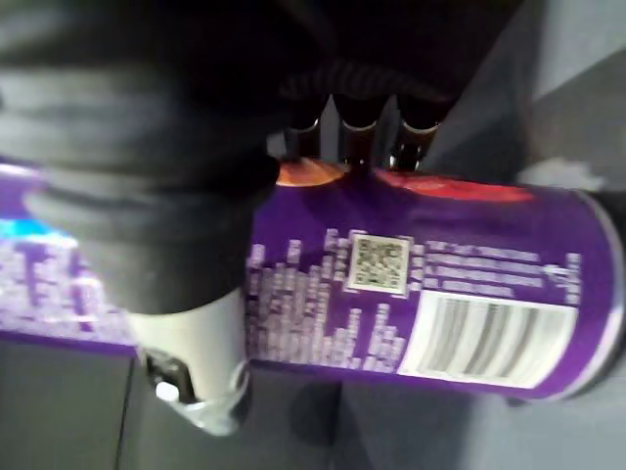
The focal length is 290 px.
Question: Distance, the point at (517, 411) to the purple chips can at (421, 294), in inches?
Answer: 3.6 in

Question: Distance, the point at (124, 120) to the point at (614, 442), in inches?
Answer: 6.1 in

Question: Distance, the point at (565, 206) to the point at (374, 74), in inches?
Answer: 2.9 in

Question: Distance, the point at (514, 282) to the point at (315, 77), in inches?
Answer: 2.9 in

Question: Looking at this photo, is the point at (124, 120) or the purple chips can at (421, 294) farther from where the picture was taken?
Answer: the purple chips can at (421, 294)

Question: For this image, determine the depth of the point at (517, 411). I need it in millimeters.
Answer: 123 mm

